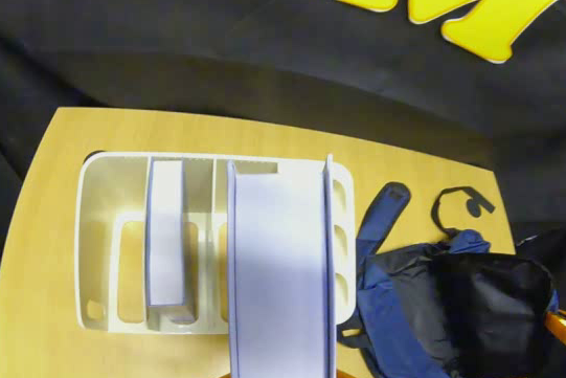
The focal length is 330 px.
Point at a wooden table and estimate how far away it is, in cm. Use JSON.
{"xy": [62, 377], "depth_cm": 35.4}
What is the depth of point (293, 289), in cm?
11.2
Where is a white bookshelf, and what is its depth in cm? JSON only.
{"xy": [104, 273], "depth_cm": 42.2}
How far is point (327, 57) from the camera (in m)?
0.462
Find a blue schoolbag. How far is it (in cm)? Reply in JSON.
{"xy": [416, 315], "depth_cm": 52.5}
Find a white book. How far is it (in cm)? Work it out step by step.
Pixel: (283, 325)
Opposite edges: (229, 343), (333, 341)
Span in the image = sqrt((333 - 229)^2 + (343 - 341)^2) = 104 px
Real span ≈ 3.6 cm
Distance = focal length * real span / span in the image = 330 * 3.6 / 104 = 11.4 cm
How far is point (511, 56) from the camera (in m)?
0.394
